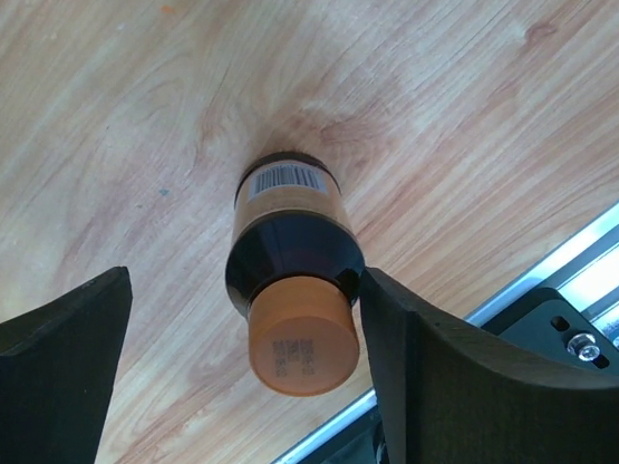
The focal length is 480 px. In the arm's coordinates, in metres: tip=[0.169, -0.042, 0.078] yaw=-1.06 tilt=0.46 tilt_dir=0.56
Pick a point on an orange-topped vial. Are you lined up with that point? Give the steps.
Orange-topped vial: at (296, 266)
Spot straight below the gripper: (244, 278)
Gap right in the image: about 0.015 m
Gap up in the image: about 0.013 m
Image right, in the arm's axes = (cos(yaw), sin(yaw)) = (cos(-1.06), sin(-1.06)) = (0.489, -0.872)
Image up, in the arm's axes = (-sin(yaw), cos(yaw)) = (0.872, 0.489)
Move = gap right * image right + gap up * image up = 0.015 * (0.489, -0.872) + 0.013 * (0.872, 0.489) = (0.019, -0.007) m
New position = tip + move = (0.169, -0.042) + (0.019, -0.007) = (0.188, -0.049) m
Distance to move = sqrt(0.019^2 + (-0.007)^2) = 0.02025 m
Lined up (within 0.02 m)? 0.02025 >= 0.02, so no
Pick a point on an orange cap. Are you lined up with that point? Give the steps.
Orange cap: at (301, 330)
Spot straight below the gripper: (244, 278)
Gap right in the image: about 0.016 m
Gap up in the image: about 0.007 m, ignoring height (the point only appears below the landing spot because of the viewpoint)
Image right, in the arm's axes = (cos(yaw), sin(yaw)) = (cos(-1.06), sin(-1.06)) = (0.489, -0.872)
Image up, in the arm's axes = (-sin(yaw), cos(yaw)) = (0.872, 0.489)
Move = gap right * image right + gap up * image up = 0.016 * (0.489, -0.872) + 0.007 * (0.872, 0.489) = (0.014, -0.011) m
New position = tip + move = (0.169, -0.042) + (0.014, -0.011) = (0.183, -0.053) m
Distance to move = sqrt(0.014^2 + (-0.011)^2) = 0.018 m
Lined up (within 0.02 m)? 0.018 < 0.02, so yes
